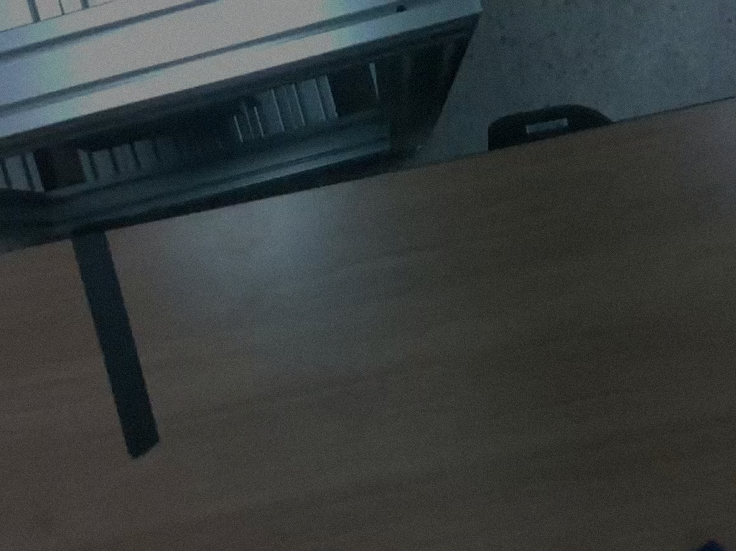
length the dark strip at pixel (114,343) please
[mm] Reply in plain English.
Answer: In real life, the dark strip at pixel (114,343) is about 156 mm long.
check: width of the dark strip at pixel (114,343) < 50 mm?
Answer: Yes
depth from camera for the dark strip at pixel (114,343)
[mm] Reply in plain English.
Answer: The distance between the camera and the dark strip at pixel (114,343) comes out to 539 mm.
